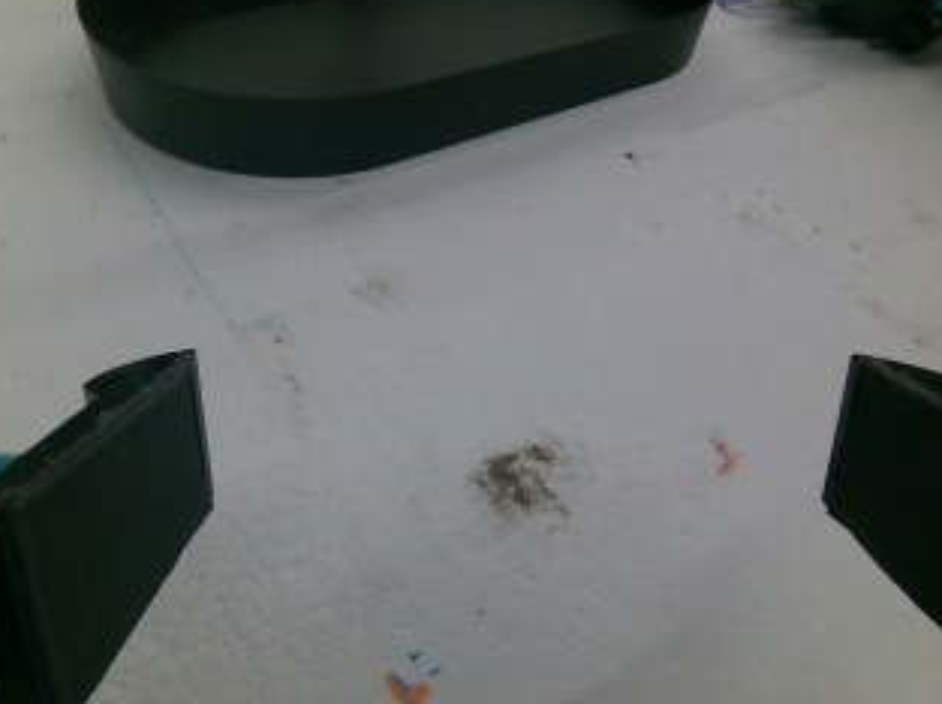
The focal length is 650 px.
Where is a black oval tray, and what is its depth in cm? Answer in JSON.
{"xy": [386, 118], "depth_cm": 22.2}
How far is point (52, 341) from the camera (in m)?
0.167
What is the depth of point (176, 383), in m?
0.081
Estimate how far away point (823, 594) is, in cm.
14.6
